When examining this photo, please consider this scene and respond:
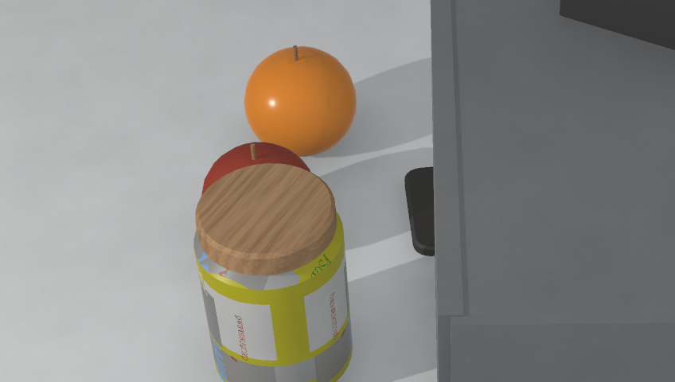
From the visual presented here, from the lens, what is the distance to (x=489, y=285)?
40.3 cm

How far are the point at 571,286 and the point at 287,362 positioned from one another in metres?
0.315

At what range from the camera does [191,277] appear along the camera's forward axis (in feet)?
2.623

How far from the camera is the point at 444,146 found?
0.451 metres

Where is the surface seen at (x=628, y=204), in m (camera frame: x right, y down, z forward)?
(0.091, 0.004, 0.425)

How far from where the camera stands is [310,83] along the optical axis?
0.832m

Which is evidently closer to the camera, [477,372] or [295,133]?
[477,372]

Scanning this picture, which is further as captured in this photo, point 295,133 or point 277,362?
point 295,133

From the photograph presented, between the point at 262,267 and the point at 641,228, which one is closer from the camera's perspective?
the point at 641,228

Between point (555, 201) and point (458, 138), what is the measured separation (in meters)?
0.043

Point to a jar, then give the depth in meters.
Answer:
(274,276), 0.660 meters

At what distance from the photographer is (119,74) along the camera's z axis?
0.953 metres

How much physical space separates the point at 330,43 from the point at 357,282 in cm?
23.7

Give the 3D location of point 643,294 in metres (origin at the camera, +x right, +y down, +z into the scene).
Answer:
(0.089, 0.030, 0.397)

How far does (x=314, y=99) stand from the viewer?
83.0 cm

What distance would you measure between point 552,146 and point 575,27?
6.8 cm

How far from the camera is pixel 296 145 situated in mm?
843

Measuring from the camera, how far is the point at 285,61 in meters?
0.842
